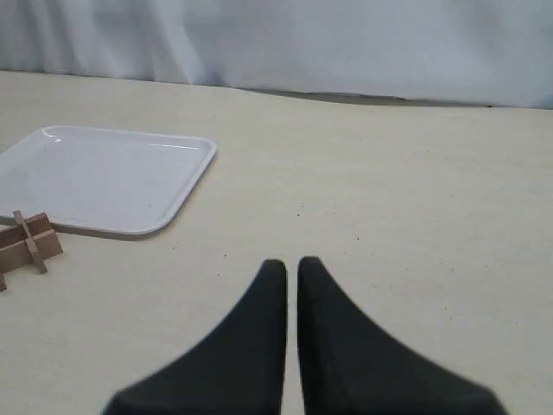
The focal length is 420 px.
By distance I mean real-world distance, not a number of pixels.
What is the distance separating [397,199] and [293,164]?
0.134 meters

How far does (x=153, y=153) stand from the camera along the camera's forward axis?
0.551 meters

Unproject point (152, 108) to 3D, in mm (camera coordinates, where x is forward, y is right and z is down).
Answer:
(671, -193, -129)

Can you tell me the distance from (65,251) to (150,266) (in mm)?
88

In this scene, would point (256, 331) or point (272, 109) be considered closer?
point (256, 331)

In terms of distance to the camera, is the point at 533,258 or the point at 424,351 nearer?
the point at 424,351

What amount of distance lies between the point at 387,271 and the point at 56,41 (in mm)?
701

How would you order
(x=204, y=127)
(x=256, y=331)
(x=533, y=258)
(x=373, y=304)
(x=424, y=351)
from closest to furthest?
(x=256, y=331), (x=424, y=351), (x=373, y=304), (x=533, y=258), (x=204, y=127)

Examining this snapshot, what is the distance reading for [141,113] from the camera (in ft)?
2.144

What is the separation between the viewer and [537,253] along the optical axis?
15.35 inches

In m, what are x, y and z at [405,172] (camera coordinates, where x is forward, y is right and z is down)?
(0.506, 0.154, -0.021)

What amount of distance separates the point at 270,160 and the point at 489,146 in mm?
283

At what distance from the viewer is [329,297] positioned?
0.091 metres

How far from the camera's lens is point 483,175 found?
0.498 metres

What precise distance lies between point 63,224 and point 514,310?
415mm

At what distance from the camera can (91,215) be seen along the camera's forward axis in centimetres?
44.5

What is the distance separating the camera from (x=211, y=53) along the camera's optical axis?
707 mm

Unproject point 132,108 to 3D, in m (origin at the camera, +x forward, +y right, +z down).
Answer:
(0.672, -0.224, -0.129)

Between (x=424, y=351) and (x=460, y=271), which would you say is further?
(x=460, y=271)

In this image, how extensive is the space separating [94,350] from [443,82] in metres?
0.571

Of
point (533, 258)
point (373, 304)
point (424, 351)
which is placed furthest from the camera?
point (533, 258)

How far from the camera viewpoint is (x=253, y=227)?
42.6 cm

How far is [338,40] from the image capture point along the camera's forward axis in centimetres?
63.0
